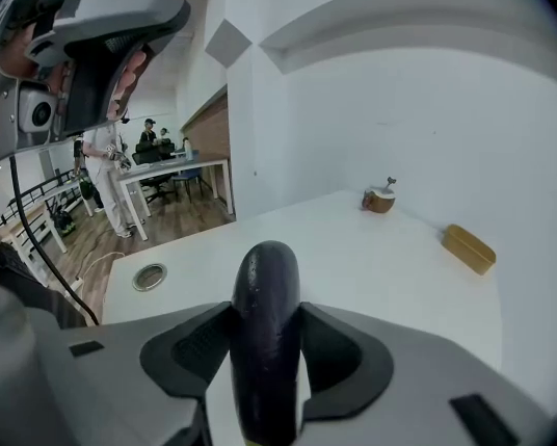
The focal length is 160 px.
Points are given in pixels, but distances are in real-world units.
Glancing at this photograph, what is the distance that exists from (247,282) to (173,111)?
7.537 meters

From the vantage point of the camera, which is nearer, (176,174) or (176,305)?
(176,305)

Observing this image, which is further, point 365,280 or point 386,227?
point 386,227

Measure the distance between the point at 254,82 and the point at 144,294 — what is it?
1025 millimetres

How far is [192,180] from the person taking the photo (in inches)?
138.92

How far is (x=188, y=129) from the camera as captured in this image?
381.9 centimetres

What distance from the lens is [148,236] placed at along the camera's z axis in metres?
1.620

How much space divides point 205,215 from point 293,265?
2.303m

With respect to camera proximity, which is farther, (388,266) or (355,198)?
(355,198)

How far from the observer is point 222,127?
5.687ft

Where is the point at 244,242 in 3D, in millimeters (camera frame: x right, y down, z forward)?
(-72, 42, 327)

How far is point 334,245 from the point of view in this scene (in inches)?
13.02

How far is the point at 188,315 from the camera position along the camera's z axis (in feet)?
0.226

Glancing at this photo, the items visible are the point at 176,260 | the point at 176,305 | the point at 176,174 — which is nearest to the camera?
the point at 176,305

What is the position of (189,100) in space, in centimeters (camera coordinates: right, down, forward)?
(-163.2, -235.4, 224.3)

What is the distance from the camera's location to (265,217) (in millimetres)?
422

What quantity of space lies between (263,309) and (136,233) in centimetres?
249.0

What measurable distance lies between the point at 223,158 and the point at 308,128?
1342 mm

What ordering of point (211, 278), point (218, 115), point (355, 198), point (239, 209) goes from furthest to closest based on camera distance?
1. point (218, 115)
2. point (239, 209)
3. point (355, 198)
4. point (211, 278)

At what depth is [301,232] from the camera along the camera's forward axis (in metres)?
0.370

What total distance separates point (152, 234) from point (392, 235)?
7.633 ft

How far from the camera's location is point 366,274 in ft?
0.854

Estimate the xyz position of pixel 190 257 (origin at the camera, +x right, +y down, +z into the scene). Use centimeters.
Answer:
(-17.4, 6.9, 27.8)
